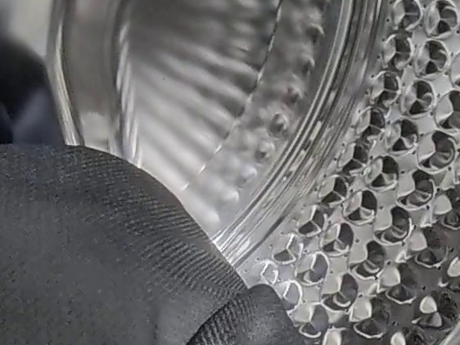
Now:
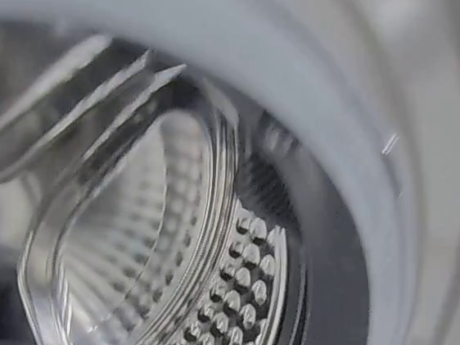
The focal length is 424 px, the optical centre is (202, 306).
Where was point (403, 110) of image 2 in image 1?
out of view
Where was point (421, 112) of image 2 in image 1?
out of view
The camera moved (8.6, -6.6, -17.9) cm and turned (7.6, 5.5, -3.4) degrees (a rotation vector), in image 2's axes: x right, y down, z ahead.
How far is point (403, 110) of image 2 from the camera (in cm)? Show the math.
Same point in image 1: out of view, so can't triangulate
Depth by eye ≈ 12.7 cm
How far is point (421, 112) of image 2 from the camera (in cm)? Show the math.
Same point in image 1: out of view, so can't triangulate
Depth by eye ≈ 13.0 cm
